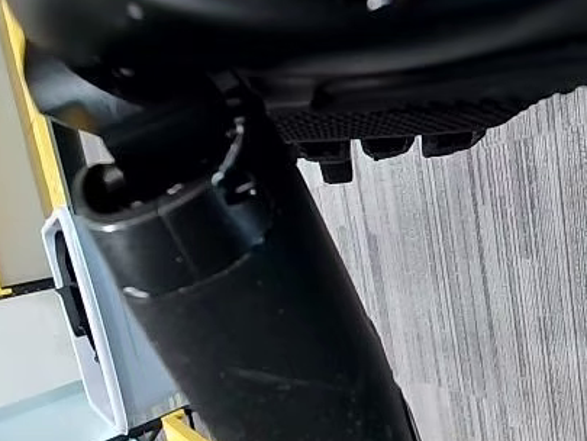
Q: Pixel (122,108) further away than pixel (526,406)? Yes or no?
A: No.
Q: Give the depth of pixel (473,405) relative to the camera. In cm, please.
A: About 76.9 cm.
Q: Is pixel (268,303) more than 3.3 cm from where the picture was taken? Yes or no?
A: Yes.
